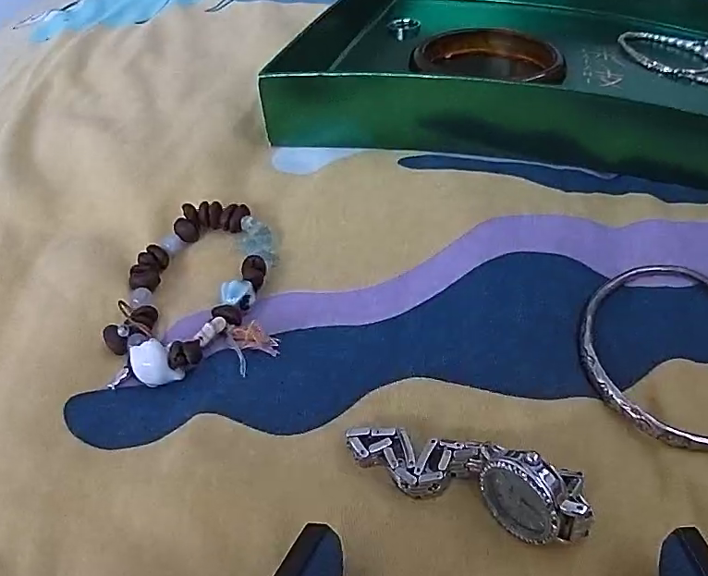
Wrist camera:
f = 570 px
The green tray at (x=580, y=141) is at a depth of 8 in.
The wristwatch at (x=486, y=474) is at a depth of 5 in.
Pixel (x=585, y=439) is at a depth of 5 in.
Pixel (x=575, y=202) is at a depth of 8 in.
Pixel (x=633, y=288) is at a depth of 6 in.
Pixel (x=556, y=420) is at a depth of 5 in.
